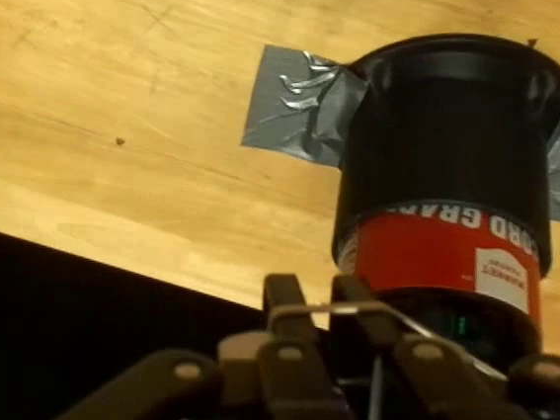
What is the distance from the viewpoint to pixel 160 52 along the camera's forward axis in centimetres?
31.0

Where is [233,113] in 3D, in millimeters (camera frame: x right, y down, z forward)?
(-22, -45, 340)

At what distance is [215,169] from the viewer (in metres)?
0.382

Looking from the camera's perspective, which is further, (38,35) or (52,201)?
(52,201)

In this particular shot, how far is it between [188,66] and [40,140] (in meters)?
0.112

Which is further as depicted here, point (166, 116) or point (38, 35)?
point (166, 116)

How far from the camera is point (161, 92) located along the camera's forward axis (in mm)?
333

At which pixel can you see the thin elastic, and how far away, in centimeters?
(339, 309), 15.9 centimeters

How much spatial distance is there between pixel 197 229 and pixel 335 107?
0.495ft

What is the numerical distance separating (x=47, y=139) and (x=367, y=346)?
0.923 feet

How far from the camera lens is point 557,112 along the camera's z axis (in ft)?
0.999

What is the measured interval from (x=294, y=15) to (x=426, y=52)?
0.171 feet

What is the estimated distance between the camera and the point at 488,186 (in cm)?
26.6

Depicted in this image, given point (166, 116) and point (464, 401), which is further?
point (166, 116)

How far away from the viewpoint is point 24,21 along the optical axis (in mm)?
302

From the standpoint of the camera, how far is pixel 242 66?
12.27 inches

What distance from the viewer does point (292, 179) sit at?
1.247 ft

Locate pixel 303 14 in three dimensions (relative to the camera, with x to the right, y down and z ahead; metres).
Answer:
(0.008, -0.075, 0.283)
